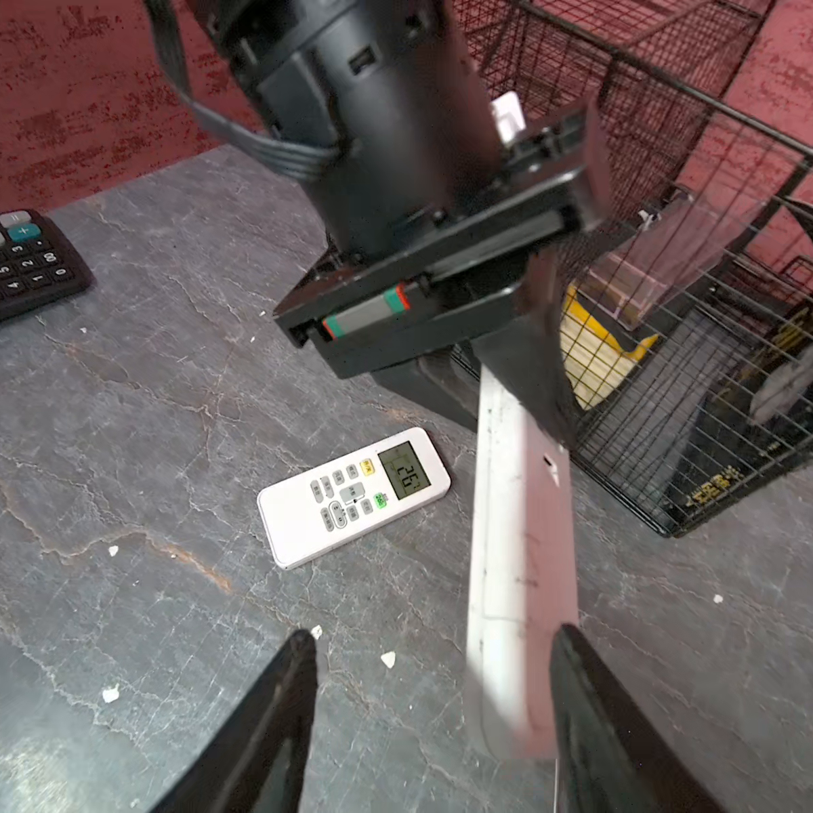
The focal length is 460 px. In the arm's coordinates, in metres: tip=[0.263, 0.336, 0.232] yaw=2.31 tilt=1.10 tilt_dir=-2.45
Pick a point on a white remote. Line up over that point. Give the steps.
White remote: at (355, 498)
Spot straight below the gripper: (390, 717)
Offset right in the picture: about -0.030 m
Offset up in the picture: about 0.119 m
Picture right, in the arm's axes = (cos(yaw), sin(yaw)) = (cos(2.31), sin(2.31)) = (-0.674, 0.739)
Picture up, in the arm's axes = (-sin(yaw), cos(yaw)) = (-0.739, -0.674)
Move = offset right * picture right + offset up * picture up = -0.030 * (-0.674, 0.739) + 0.119 * (-0.739, -0.674) = (-0.068, -0.102) m
New position = tip + move = (0.263, 0.336) + (-0.068, -0.102) = (0.195, 0.234) m
Length of the move = sqrt((-0.068)^2 + (-0.102)^2) = 0.123 m
Already lined up (within 0.02 m)? 0.123 >= 0.02, so no
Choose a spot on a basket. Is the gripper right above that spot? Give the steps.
Basket: at (783, 430)
Spot straight below the gripper: (390, 717)
Offset right in the picture: about 0.215 m
Offset up in the picture: about 0.120 m
Picture right, in the arm's axes = (cos(yaw), sin(yaw)) = (cos(2.31), sin(2.31)) = (-0.674, 0.739)
Picture up, in the arm's axes = (-sin(yaw), cos(yaw)) = (-0.739, -0.674)
Move = offset right * picture right + offset up * picture up = 0.215 * (-0.674, 0.739) + 0.120 * (-0.739, -0.674) = (-0.234, 0.078) m
New position = tip + move = (0.263, 0.336) + (-0.234, 0.078) = (0.029, 0.414) m
Length of the move = sqrt((-0.234)^2 + 0.078^2) = 0.247 m
Lined up (within 0.02 m)? 0.247 >= 0.02, so no
